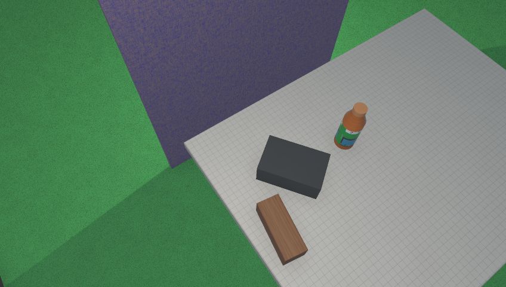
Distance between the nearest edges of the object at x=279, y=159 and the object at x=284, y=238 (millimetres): 35
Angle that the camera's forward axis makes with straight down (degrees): 29
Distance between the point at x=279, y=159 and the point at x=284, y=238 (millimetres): 170
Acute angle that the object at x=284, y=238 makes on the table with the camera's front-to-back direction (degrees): 28
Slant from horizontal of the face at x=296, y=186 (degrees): 90
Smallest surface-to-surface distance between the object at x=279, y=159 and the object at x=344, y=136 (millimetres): 62
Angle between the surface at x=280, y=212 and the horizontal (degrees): 0
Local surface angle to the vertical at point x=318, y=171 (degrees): 90
